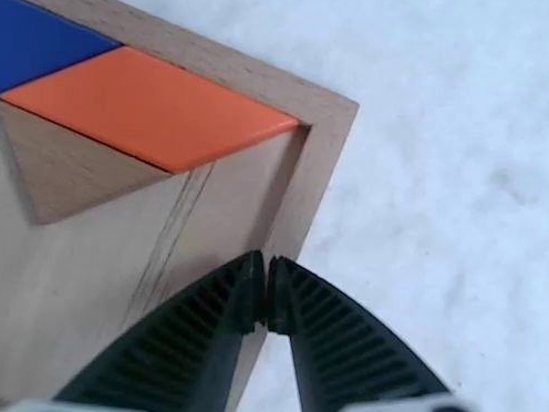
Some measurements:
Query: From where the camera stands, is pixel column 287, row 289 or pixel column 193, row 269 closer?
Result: Pixel column 287, row 289
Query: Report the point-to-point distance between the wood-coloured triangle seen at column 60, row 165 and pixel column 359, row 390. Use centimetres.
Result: About 9.0 centimetres
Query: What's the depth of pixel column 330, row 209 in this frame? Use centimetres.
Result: About 13.2 centimetres
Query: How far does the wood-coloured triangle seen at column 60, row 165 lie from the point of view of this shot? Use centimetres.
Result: About 12.6 centimetres
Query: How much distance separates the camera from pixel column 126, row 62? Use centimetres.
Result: About 12.4 centimetres
